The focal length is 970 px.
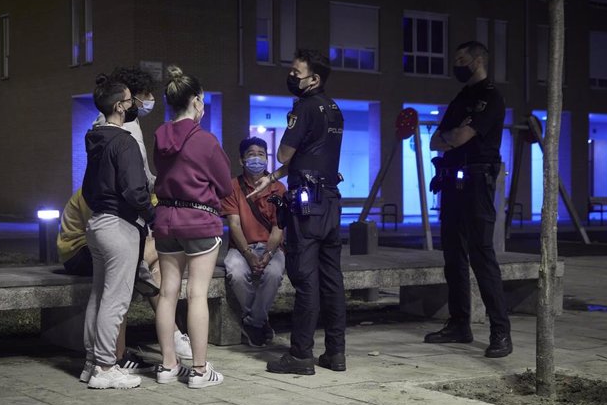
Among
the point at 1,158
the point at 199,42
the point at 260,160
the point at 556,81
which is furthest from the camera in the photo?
the point at 1,158

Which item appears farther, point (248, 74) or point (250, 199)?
point (248, 74)

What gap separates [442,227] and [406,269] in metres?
0.88

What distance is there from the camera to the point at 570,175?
3884 cm

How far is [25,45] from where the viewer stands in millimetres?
34749

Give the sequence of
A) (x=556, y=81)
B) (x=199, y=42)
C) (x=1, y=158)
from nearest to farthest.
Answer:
(x=556, y=81) → (x=199, y=42) → (x=1, y=158)

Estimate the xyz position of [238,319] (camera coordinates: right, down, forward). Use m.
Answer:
(-0.48, 0.86, 7.15)

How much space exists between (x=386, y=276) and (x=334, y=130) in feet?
6.69

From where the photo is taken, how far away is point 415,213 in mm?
37614

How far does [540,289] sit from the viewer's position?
5356mm

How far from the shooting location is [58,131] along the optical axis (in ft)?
108

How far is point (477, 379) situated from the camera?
5708 millimetres

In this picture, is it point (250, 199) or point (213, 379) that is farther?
point (250, 199)

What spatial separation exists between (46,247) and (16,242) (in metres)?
7.94

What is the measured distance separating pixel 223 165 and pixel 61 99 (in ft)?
92.3

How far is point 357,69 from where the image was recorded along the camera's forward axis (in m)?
34.2

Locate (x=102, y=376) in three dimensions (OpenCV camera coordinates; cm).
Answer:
(-111, 96, 541)

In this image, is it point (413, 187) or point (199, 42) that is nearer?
point (199, 42)

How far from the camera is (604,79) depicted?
38.8m

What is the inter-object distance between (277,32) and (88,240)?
2698 cm

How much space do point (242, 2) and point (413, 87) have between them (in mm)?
7805

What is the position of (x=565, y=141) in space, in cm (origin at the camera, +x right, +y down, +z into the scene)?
(1053, -245, 3910)

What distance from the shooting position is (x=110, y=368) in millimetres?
5444
